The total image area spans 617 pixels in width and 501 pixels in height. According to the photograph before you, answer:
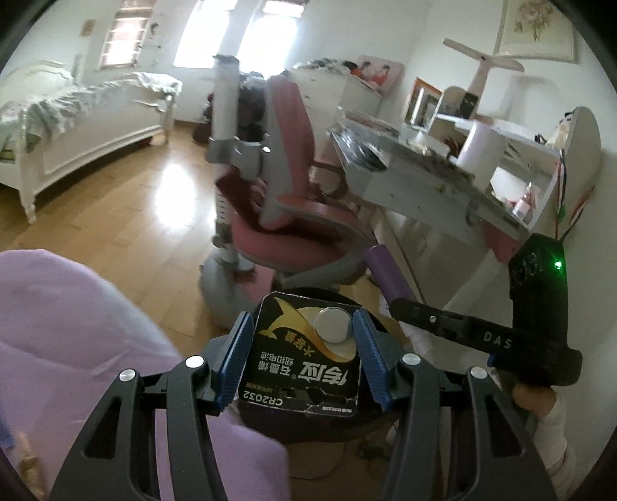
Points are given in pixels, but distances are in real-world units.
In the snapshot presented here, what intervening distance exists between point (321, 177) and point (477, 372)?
103.3 centimetres

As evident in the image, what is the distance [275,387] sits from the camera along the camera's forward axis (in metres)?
0.099

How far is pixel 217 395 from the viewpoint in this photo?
0.066 metres

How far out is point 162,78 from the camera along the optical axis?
1525mm

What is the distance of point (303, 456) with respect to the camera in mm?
528

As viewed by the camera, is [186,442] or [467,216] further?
[467,216]

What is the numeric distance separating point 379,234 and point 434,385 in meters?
1.337

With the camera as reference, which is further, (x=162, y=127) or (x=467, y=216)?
(x=162, y=127)

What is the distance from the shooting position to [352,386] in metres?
0.102

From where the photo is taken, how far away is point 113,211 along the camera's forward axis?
105.7 centimetres

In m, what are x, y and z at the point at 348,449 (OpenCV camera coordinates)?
(0.145, 0.618, 0.572)

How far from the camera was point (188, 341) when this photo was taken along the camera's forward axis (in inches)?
28.70

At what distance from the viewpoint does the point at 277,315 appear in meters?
0.119

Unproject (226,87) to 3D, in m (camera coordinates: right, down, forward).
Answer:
(-0.215, -0.475, 0.511)

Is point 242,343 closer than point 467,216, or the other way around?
point 242,343

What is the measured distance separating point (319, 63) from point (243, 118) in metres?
1.033

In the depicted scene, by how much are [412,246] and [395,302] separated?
3.460ft

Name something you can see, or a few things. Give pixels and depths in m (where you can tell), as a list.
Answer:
- black battery card (299,370): 0.105 m
- dark round trash bin (332,426)
- tube (388,276)
- cluttered desk (432,181): 0.332 m
- purple cloth (69,339)
- pink desk chair (293,216)
